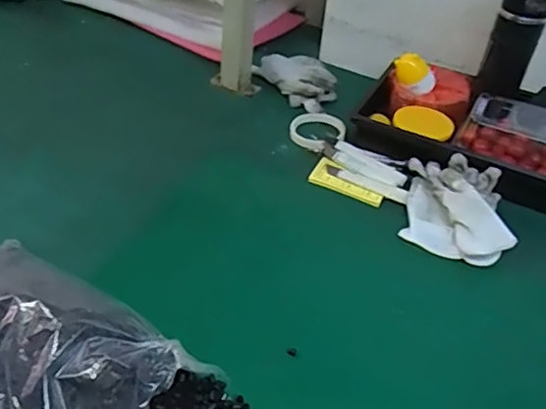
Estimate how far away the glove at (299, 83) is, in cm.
98.8
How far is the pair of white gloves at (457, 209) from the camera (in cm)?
73.8
